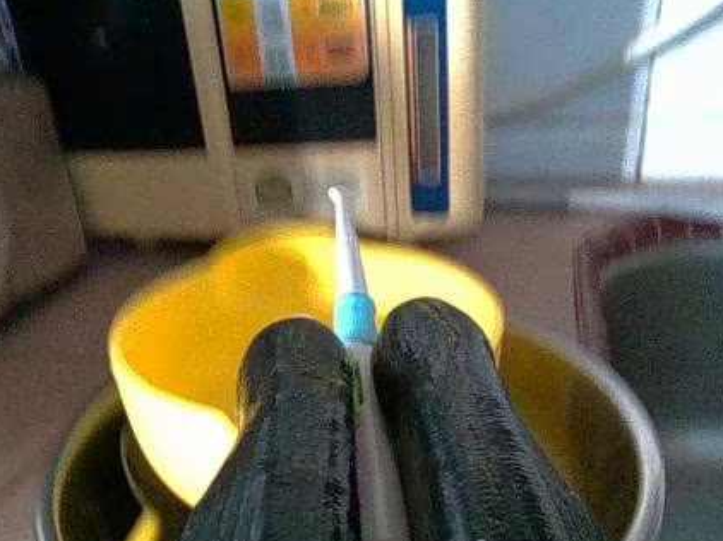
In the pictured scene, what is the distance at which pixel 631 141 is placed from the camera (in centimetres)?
46.9

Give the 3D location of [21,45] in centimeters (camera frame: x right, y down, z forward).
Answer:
(-17.3, -11.5, 34.9)

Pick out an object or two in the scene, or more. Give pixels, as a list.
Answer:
- yellow bowl (192, 380)
- blue band (355, 321)

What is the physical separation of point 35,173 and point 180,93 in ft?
0.265

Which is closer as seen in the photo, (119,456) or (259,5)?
(119,456)

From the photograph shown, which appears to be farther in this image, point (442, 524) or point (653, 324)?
point (653, 324)

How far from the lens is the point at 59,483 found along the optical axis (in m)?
0.176

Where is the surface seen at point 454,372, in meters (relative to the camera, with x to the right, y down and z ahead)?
(0.010, 0.011, 0.077)

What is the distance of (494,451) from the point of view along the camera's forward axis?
0.215 feet

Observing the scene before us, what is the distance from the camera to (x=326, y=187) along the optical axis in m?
0.346

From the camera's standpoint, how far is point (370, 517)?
0.239 ft

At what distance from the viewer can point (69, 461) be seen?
18.5 cm

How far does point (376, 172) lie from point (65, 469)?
8.16 inches

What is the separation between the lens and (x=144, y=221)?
1.220ft

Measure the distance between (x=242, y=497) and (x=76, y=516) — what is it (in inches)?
5.22

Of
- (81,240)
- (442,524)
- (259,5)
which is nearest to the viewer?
(442,524)

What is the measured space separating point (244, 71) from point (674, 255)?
0.834 ft

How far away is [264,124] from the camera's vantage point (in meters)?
0.338
